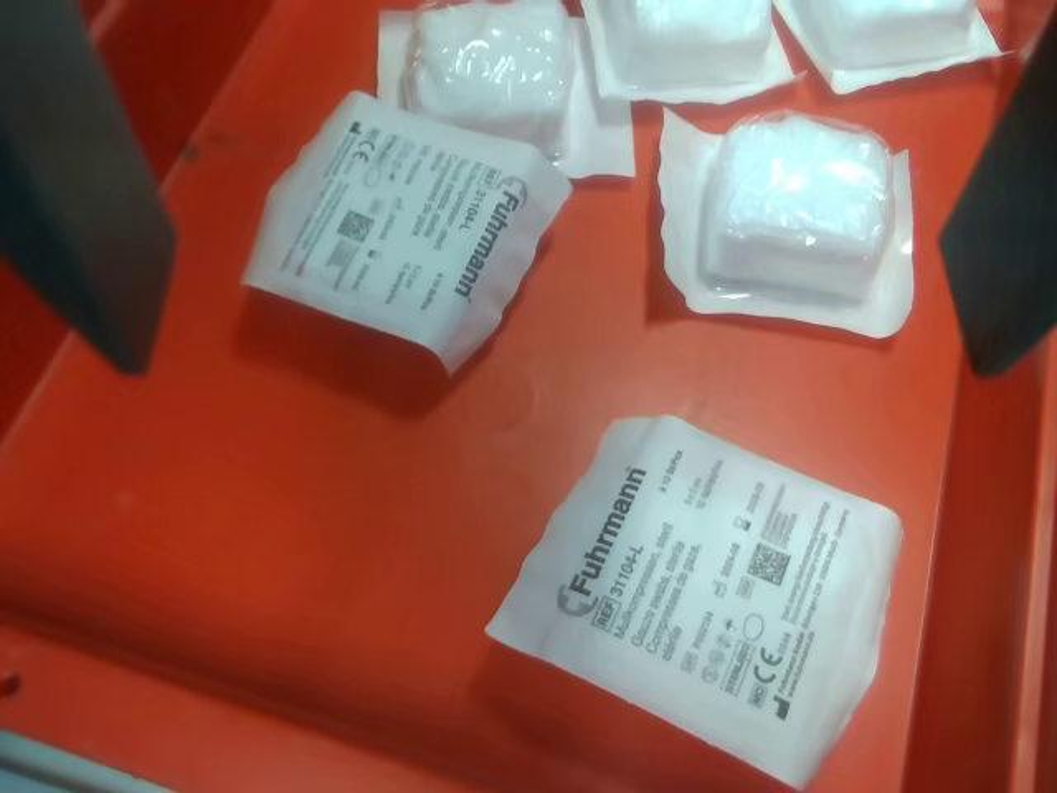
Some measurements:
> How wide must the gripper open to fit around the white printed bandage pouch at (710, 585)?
~83 millimetres.
